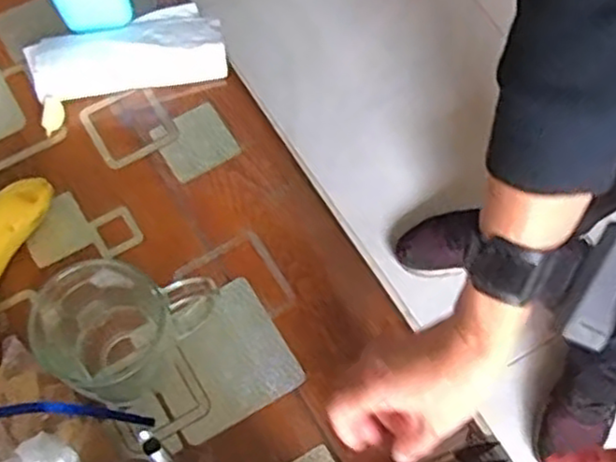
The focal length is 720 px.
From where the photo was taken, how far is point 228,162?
24.16 inches

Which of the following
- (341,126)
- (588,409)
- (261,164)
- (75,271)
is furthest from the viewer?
(341,126)

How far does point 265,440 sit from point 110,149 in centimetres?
28.1

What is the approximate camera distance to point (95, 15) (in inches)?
25.13

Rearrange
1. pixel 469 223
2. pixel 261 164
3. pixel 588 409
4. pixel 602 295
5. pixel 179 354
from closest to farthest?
pixel 602 295, pixel 179 354, pixel 261 164, pixel 588 409, pixel 469 223

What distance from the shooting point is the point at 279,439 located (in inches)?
20.60

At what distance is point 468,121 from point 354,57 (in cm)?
23.1

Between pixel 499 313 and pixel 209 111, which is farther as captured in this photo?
pixel 209 111

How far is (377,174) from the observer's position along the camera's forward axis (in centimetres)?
118.3

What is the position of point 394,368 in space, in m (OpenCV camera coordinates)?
(0.054, 0.085, 0.439)

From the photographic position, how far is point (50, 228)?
0.59m

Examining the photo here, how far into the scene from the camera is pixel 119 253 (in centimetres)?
57.7

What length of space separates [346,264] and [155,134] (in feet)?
0.66

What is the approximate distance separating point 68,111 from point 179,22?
0.420 ft

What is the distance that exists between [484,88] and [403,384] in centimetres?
90.7

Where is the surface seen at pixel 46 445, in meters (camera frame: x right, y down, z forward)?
(-0.159, 0.130, 0.421)

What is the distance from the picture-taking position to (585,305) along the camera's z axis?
1.307 ft

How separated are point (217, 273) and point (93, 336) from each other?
0.356ft

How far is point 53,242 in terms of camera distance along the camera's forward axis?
583mm

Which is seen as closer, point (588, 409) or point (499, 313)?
point (499, 313)

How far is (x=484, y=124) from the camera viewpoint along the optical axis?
3.984ft

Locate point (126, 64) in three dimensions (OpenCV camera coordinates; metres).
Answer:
(-0.154, -0.139, 0.628)

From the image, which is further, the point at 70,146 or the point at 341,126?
the point at 341,126
